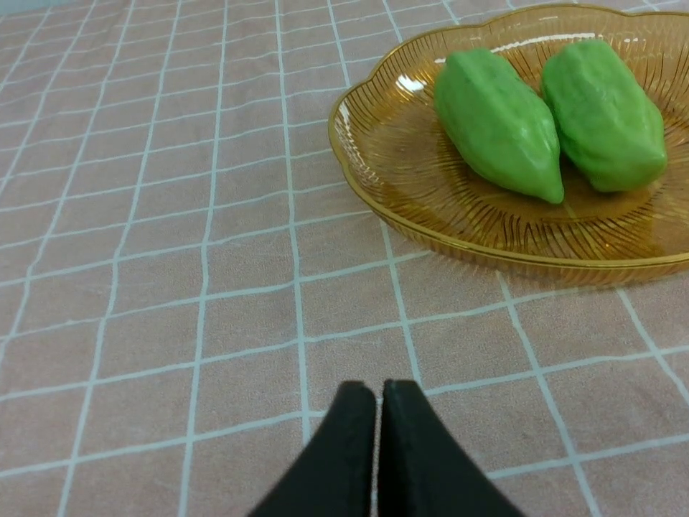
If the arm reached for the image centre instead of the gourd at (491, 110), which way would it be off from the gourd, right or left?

left

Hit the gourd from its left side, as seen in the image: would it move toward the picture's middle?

no

